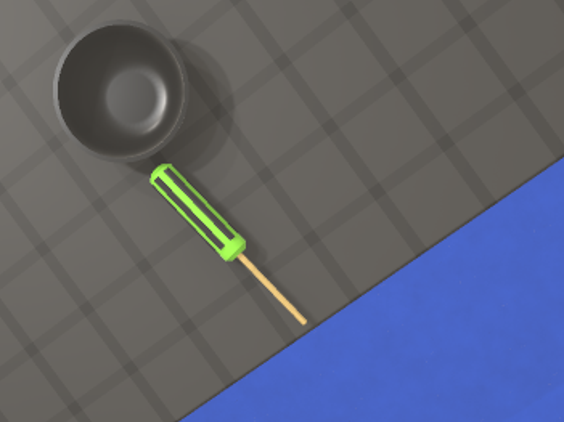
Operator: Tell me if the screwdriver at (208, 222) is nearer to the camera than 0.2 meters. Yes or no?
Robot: no
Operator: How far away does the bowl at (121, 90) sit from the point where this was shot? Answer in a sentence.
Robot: The bowl at (121, 90) sits 0.402 meters from the camera.
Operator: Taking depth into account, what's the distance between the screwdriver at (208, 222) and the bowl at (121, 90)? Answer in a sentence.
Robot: The straight-line distance between the screwdriver at (208, 222) and the bowl at (121, 90) is 0.104 meters.
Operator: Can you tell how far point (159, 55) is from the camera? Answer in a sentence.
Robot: Point (159, 55) sits 0.393 meters from the camera.
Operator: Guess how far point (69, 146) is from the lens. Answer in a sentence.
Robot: The depth of point (69, 146) is 0.409 meters.
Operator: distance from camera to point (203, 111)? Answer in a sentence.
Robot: The distance between the lens and point (203, 111) is 0.403 meters.
